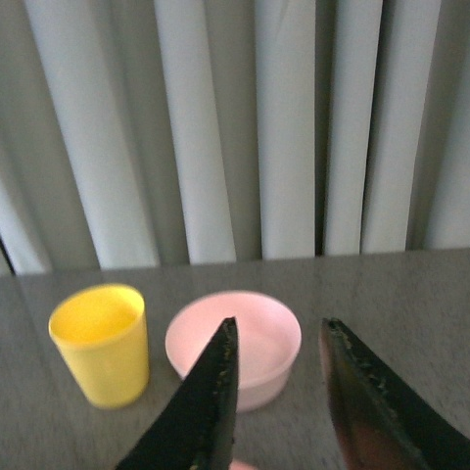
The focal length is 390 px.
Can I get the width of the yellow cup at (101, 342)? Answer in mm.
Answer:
~71 mm
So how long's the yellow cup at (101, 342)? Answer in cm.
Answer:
~11.1 cm
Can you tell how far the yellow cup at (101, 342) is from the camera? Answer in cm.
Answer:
~29.8 cm
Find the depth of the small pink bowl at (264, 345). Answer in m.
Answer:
~0.395 m
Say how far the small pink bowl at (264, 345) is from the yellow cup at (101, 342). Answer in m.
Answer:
~0.167 m
